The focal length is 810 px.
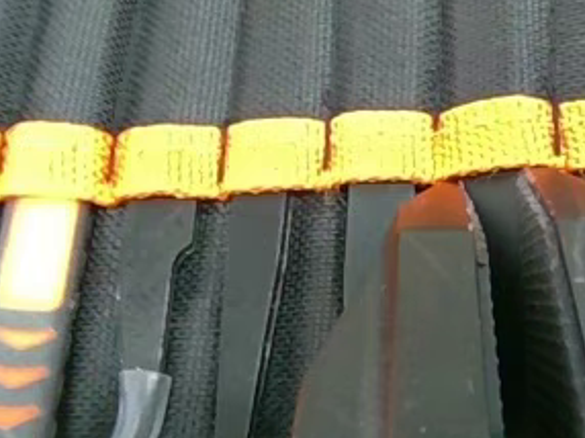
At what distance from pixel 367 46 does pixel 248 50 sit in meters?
0.017

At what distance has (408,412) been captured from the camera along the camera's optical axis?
0.202 ft

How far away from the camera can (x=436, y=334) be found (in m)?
0.067

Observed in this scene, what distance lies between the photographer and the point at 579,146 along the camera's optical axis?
92 mm

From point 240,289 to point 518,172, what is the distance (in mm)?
37

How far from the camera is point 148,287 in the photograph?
106 mm

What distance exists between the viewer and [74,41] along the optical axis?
11.9 centimetres

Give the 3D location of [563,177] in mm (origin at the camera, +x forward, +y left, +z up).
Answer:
(85, -29, 4)

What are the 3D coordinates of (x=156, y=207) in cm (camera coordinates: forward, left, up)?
(11.0, 1.7, 0.2)

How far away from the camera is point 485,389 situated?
62mm

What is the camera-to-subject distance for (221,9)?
11.8 cm

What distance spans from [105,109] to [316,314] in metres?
0.043

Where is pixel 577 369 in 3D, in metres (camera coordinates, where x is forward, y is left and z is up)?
(0.063, -0.023, -0.012)

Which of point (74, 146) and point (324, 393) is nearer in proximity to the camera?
point (324, 393)

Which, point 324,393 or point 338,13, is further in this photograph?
point 338,13

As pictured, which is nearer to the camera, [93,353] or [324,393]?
[324,393]

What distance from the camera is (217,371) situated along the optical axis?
0.100 meters

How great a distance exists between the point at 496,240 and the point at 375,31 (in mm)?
38

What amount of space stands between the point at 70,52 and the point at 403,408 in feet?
0.257

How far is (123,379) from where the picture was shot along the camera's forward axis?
0.101 m

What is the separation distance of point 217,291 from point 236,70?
3.1 centimetres
